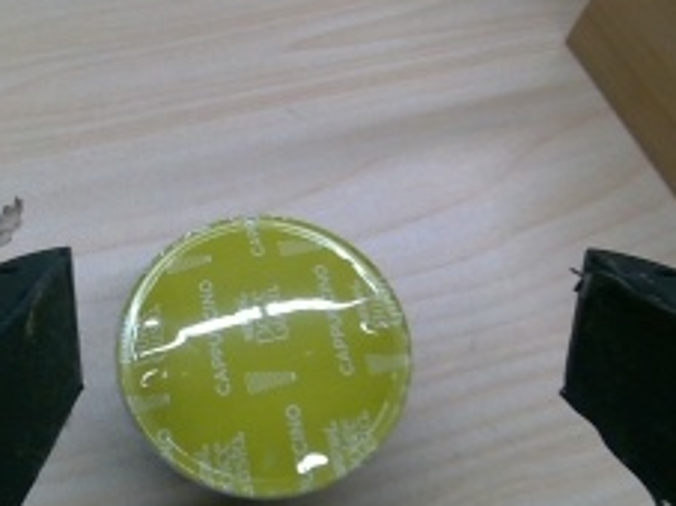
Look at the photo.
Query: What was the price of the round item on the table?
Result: The photo cannot show its price.
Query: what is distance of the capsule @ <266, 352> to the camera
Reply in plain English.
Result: The capsule @ <266, 352> sits about 11.3 cm away.
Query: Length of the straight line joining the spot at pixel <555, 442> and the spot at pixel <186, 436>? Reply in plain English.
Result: Best guess: 9.0 cm.
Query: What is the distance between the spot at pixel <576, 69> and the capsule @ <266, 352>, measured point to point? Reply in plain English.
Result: roughly 15.4 cm
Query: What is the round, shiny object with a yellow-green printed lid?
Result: A cappuccino capsule
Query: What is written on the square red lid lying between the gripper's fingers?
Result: The lid between the fingers is round and yellow-green rather than square and red, and the word "CAPPUCCINO" is printed on it.
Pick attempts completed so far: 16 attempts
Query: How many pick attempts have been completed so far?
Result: 16 attempts
